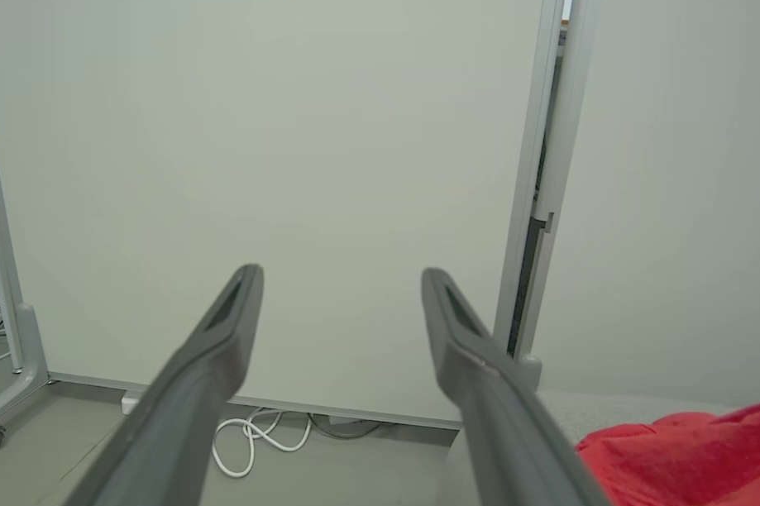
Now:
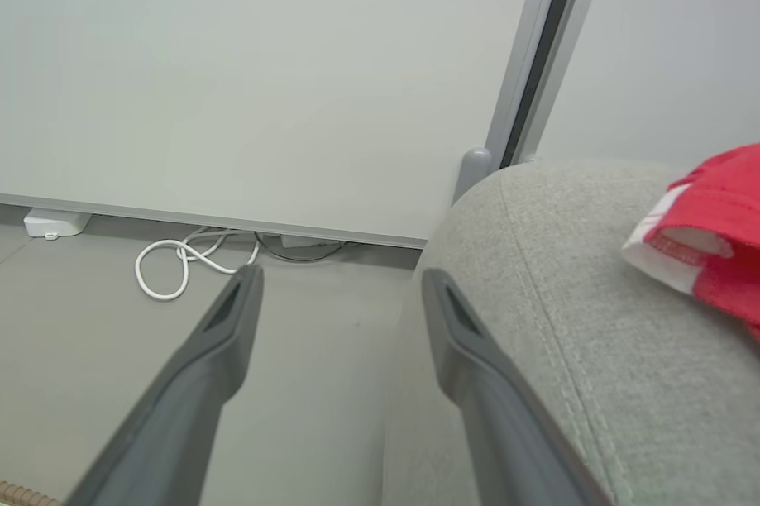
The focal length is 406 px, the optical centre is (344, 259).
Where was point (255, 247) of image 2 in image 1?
[307, 425]
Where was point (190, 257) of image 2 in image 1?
[255, 435]
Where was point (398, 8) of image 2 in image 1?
[417, 263]
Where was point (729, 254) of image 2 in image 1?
hidden
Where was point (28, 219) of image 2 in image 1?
[124, 399]
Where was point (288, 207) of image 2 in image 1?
[336, 394]
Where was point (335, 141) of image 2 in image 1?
[374, 346]
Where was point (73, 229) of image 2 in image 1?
hidden
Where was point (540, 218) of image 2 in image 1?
hidden
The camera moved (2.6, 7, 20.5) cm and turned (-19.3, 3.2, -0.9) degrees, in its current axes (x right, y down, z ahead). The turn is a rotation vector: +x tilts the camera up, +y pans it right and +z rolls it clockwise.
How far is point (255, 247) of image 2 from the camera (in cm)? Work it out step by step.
Match in image 1: (307, 425)
Lens distortion: small
With the camera's turn undone = (307, 425) rotated by (19.3, -3.2, 0.9) degrees = (286, 280)
Parallax in y = 280 - 247 = 33 px
Pixels from centre = 280 - 259 = 21 px
Depth = (focal length * move down - pixels from centre * move ahead) / parallax = (406 * 7 - 21 * 20.5) / 33 = (2842 - 430.5) / 33 = 2411.5 / 33 = 73.1 cm
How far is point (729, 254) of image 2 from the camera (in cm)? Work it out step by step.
Match in image 1: hidden, so can't triangulate
Depth by eye ≈ 13.2 cm
